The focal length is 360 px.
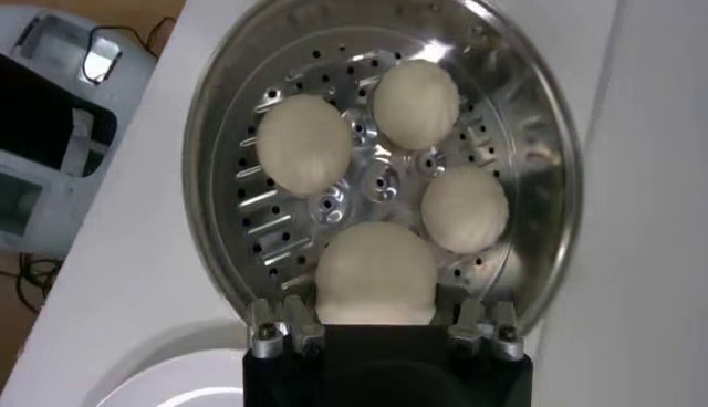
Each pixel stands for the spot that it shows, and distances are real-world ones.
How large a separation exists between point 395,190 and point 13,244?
968 millimetres

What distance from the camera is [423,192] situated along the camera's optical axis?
0.317 metres

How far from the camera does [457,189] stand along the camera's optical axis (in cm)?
29.1

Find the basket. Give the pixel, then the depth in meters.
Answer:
[210, 133], 0.257 meters

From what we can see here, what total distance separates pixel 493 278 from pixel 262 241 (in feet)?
0.654

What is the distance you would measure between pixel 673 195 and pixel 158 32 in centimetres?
130.4

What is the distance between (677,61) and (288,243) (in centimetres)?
54.2

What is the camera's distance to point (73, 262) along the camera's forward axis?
0.387m

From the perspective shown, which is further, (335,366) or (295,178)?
(295,178)

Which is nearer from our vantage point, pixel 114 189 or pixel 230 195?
pixel 230 195

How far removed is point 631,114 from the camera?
50.1 centimetres

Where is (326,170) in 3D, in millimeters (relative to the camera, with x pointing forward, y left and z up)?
(269, 23, 25)

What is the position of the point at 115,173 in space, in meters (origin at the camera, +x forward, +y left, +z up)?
(0.405, 0.273, 0.036)

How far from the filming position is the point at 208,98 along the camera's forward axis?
0.238 m

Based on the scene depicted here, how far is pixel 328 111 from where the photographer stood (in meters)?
0.276

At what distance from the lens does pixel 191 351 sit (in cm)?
40.5

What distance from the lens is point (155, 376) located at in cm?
37.5

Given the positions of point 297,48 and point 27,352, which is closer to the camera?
point 297,48
